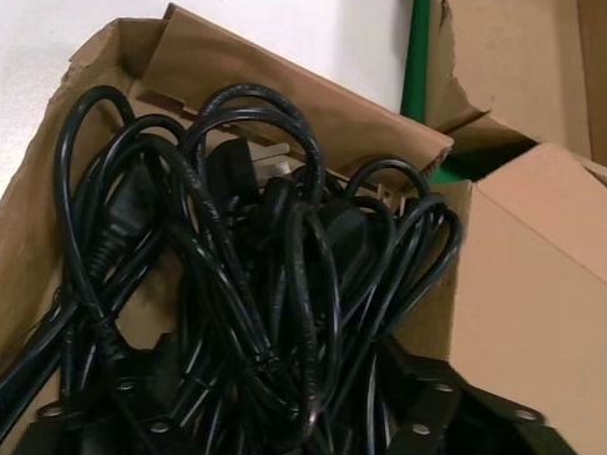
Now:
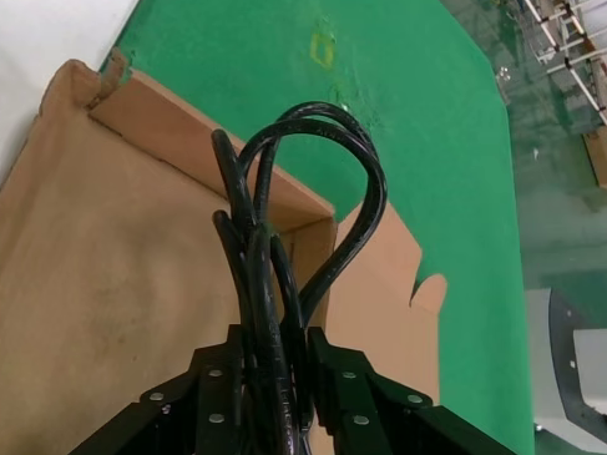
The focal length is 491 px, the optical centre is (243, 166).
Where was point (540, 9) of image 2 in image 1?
out of view
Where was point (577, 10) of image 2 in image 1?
out of view
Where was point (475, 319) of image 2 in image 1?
out of view
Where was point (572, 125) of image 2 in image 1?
out of view
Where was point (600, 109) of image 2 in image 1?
out of view
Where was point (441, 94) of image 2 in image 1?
out of view
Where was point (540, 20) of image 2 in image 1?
out of view
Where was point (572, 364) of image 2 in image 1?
out of view
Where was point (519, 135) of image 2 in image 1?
out of view
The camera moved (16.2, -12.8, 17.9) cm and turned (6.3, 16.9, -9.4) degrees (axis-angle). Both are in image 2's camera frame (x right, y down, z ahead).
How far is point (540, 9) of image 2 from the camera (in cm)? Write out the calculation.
Match in image 1: out of view, so can't triangulate
Depth by eye ≈ 419.1 cm
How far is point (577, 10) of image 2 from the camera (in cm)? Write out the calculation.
Match in image 1: out of view, so can't triangulate
Depth by eye ≈ 415.9 cm
